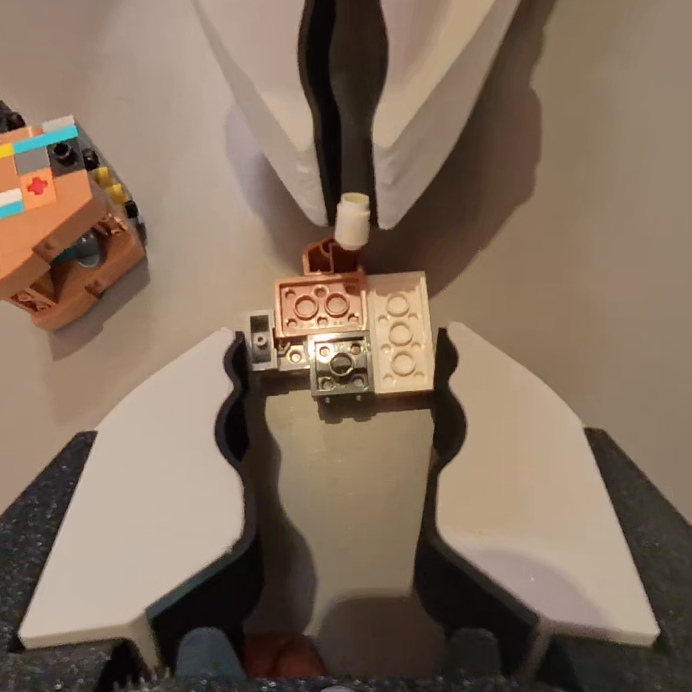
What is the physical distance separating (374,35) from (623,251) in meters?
0.105

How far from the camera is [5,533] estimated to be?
0.235 feet

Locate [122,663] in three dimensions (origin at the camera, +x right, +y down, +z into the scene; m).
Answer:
(-0.027, 0.038, 0.060)

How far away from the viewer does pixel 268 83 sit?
10.1cm

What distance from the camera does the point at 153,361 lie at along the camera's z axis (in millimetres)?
147

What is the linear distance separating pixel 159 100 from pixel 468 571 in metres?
0.168

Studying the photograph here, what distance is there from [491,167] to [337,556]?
0.122 metres

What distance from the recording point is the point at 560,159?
0.161 meters

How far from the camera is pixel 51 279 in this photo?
14.3 centimetres

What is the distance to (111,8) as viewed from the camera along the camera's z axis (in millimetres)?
180

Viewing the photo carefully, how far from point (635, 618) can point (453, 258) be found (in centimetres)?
10.9

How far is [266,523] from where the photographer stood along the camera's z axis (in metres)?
0.134

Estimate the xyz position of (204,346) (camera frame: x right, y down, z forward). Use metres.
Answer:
(-0.032, 0.001, 0.116)

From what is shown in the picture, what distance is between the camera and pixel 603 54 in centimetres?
17.1

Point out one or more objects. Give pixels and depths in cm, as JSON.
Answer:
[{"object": "brown bracket", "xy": [326, 259], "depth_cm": 14.4}]
